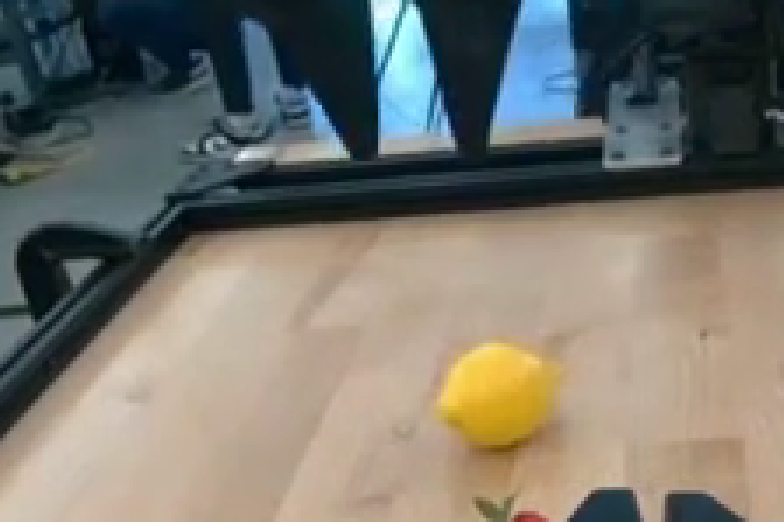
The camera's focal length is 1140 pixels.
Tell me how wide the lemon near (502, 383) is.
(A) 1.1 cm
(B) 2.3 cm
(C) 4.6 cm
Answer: C
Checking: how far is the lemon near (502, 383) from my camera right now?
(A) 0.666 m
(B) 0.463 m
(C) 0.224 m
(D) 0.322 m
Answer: B
